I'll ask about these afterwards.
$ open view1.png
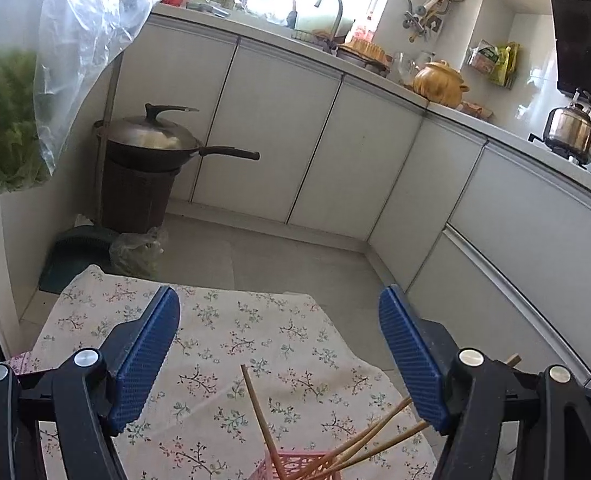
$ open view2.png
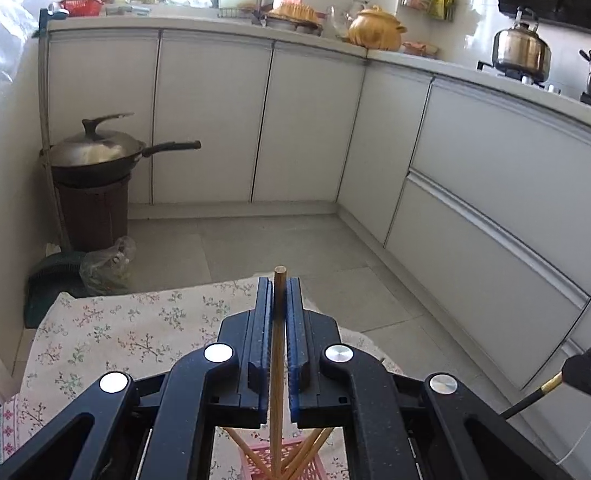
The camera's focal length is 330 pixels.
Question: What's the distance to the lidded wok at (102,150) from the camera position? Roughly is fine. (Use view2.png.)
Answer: Approx. 78 centimetres

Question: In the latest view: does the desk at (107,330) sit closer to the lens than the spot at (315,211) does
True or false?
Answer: True

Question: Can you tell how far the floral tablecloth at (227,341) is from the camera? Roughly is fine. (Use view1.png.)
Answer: Approx. 52 centimetres

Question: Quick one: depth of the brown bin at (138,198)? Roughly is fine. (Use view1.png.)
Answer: Approx. 92 centimetres

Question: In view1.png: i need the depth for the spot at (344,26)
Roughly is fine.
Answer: Approx. 142 centimetres

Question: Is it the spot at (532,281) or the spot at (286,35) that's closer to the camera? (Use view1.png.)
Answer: The spot at (532,281)

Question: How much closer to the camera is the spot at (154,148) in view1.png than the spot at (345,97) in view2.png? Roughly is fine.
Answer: 45 centimetres

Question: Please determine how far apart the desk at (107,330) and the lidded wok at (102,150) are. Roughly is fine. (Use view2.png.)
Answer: Approx. 55 centimetres

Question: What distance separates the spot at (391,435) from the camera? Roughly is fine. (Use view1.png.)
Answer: Approx. 46 centimetres

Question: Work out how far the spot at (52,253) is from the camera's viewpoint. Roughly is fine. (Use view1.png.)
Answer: Approx. 78 centimetres

